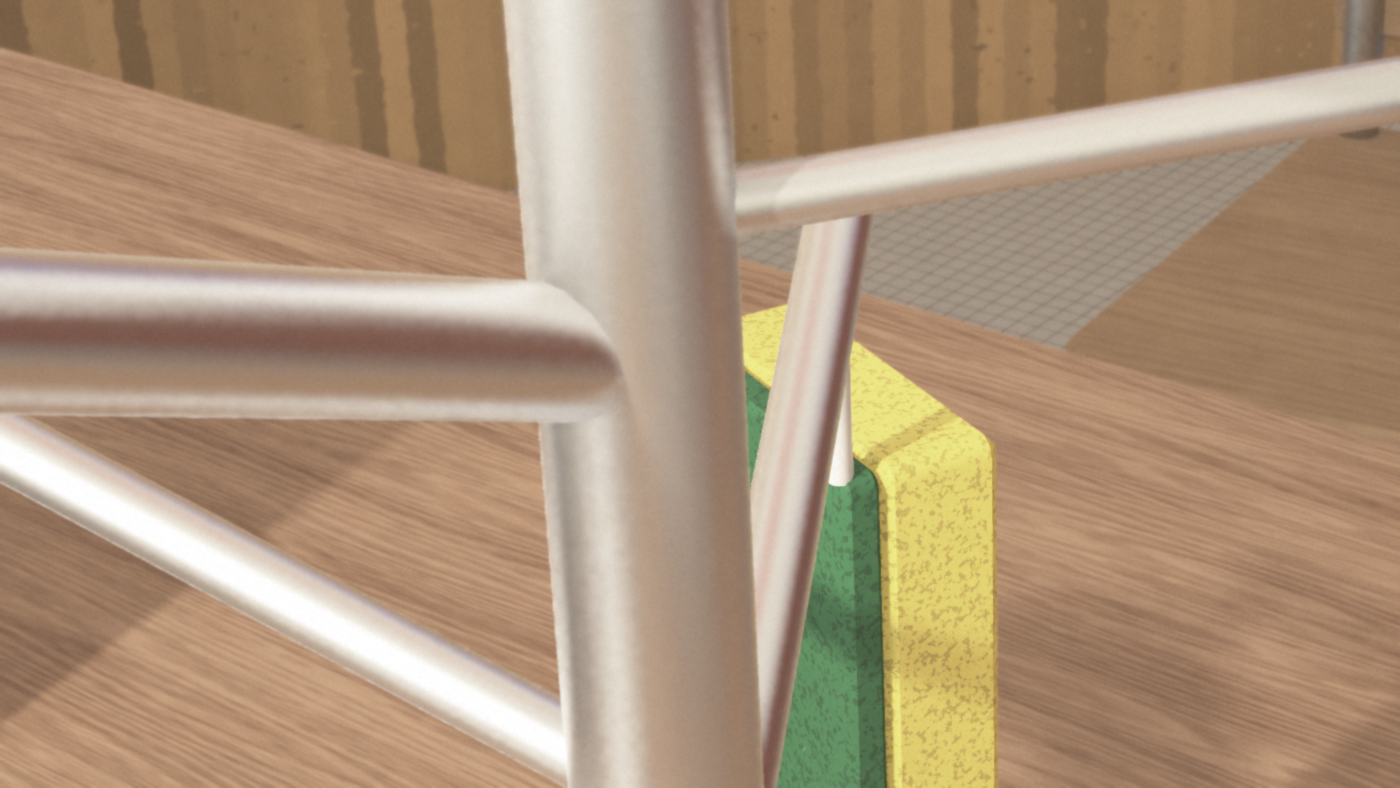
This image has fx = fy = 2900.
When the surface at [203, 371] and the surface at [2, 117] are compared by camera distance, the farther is the surface at [2, 117].
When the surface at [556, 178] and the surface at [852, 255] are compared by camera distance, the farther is the surface at [852, 255].
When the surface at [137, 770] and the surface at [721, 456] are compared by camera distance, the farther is the surface at [137, 770].
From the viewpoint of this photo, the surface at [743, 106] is 3.133 metres away.
